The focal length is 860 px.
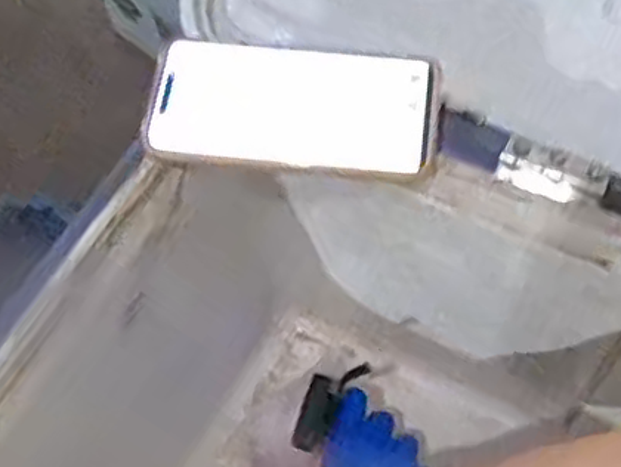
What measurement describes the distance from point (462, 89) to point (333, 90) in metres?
0.131

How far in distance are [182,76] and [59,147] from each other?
1.331m

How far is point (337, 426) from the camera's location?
646mm

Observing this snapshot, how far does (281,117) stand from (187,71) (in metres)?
0.062

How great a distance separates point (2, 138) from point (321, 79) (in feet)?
4.567

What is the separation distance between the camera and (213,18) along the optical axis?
661 mm

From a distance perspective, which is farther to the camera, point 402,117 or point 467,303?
point 467,303

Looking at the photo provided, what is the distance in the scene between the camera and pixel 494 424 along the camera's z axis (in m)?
0.725

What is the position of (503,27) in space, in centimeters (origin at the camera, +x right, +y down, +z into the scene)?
(13.8, -14.7, 61.3)

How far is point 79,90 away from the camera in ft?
5.846

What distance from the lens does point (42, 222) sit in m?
1.290

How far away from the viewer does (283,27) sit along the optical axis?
651 millimetres

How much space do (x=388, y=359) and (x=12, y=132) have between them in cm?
125.0

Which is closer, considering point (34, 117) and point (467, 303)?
point (467, 303)

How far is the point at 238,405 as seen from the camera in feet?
2.445

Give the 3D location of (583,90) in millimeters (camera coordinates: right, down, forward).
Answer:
(188, -98, 588)

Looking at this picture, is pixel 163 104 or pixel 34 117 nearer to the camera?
pixel 163 104

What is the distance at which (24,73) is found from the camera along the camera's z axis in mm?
1774

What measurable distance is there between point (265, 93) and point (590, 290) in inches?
8.94

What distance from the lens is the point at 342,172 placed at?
0.490 meters

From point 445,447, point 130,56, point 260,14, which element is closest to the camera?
point 260,14

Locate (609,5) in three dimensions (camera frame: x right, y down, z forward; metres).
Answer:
(0.212, -0.162, 0.605)

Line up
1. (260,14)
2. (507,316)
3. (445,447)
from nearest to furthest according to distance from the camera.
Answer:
(507,316) → (260,14) → (445,447)
